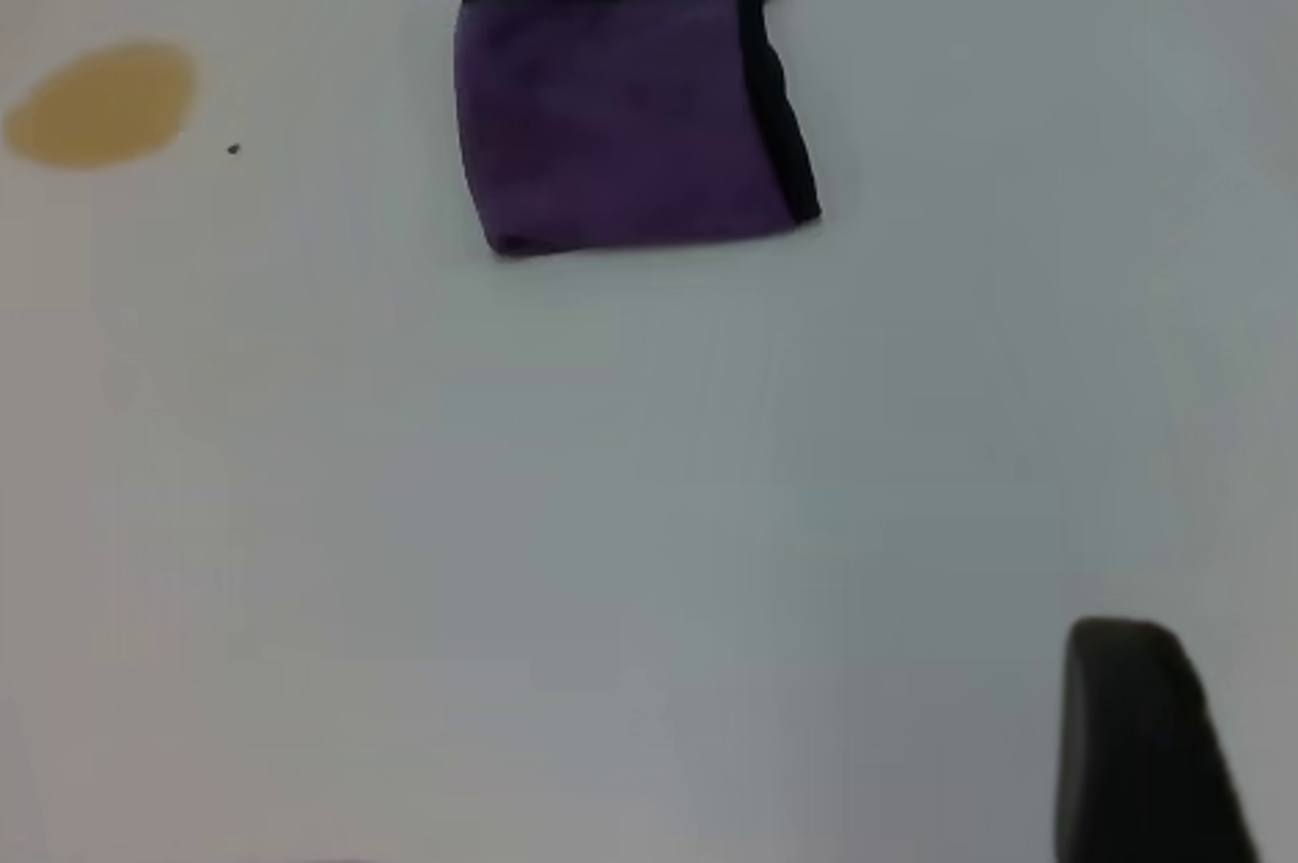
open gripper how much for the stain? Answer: That'd be about 7cm.
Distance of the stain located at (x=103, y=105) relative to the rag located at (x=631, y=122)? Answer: Just about 19cm.
